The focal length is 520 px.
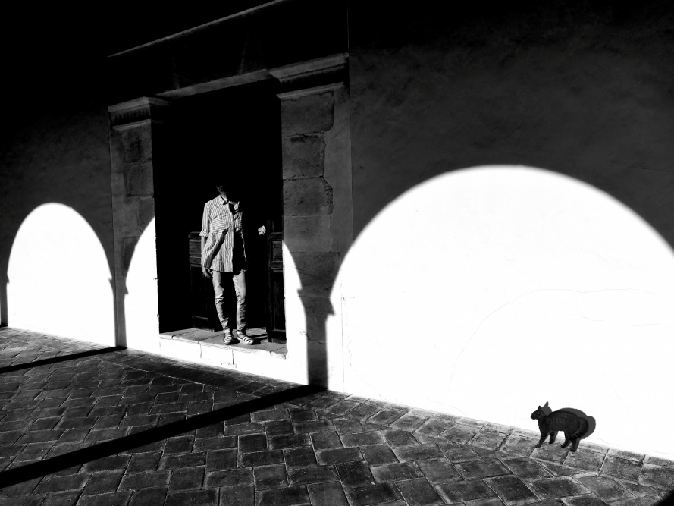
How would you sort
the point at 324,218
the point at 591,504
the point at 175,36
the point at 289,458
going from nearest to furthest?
1. the point at 591,504
2. the point at 289,458
3. the point at 324,218
4. the point at 175,36

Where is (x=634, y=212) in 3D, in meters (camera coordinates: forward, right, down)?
(3.10, 1.78, -0.25)

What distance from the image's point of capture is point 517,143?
135 inches

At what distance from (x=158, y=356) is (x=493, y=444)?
12.2ft

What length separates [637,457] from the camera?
3.10 metres

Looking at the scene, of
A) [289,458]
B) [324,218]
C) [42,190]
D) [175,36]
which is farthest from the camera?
[42,190]

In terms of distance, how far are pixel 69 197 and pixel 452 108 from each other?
4.86 m

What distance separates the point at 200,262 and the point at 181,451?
9.10 ft

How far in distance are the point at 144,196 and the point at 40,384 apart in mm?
2107

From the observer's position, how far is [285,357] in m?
4.67

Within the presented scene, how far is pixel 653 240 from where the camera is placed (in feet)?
10.0

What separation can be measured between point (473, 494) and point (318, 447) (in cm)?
102

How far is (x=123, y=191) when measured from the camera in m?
5.80

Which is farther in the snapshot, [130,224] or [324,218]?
[130,224]

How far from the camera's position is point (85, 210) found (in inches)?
242

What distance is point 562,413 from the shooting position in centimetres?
323

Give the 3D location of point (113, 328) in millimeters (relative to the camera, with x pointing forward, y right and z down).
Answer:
(6037, -2603, 874)

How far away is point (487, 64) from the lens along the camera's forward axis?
11.5ft

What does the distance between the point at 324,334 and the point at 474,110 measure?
2.14 metres

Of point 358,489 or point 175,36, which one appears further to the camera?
point 175,36

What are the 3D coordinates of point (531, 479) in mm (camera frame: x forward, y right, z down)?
(2859, 1077, 1249)

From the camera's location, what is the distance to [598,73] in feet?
10.3

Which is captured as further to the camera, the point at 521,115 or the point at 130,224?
the point at 130,224
